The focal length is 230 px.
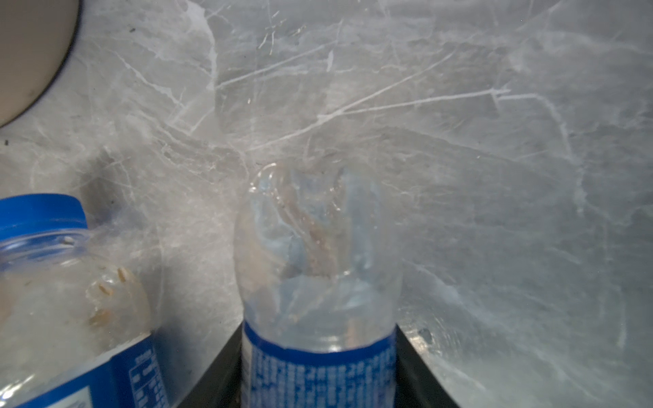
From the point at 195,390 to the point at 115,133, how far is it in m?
0.14

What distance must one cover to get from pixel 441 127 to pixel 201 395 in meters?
0.14

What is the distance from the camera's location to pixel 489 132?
118 mm

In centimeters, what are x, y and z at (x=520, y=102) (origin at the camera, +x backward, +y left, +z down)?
(-11.8, -10.4, -4.6)

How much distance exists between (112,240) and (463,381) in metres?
0.20

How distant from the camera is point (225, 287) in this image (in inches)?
4.81

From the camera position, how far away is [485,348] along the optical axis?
0.11 m

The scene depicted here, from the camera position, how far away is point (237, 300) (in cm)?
12.1

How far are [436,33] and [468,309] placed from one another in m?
0.14

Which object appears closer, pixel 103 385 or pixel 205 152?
pixel 103 385

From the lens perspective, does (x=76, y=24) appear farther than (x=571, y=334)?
Yes

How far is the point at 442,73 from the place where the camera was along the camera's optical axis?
0.398 feet

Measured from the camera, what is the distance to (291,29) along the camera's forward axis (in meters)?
0.13

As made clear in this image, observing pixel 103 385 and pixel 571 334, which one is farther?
pixel 571 334

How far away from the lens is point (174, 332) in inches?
4.83

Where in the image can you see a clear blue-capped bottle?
(318,254)

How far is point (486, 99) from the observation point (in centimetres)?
11.9

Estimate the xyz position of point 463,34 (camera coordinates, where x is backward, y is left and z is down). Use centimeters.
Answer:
(-12.2, -7.7, -8.1)
